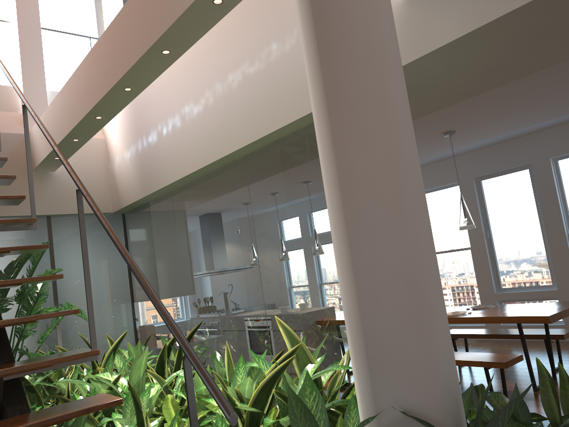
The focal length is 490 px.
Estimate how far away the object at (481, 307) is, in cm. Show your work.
Opposite edges: (471, 308), (494, 306)
True size ≈ 25.3 cm
Apparent size = √((494 − 471)² + (308 − 306)²) = 23 px
Depth = focal length × true size ÷ apparent size = 490 × 25.3 ÷ 23 = 539.0 cm
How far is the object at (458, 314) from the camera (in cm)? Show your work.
Opposite edges: (447, 314), (466, 312)
True size ≈ 19.8 cm
Apparent size = √((466 − 447)² + (314 − 312)²) = 19 px
Depth = focal length × true size ÷ apparent size = 490 × 19.8 ÷ 19 = 510.6 cm
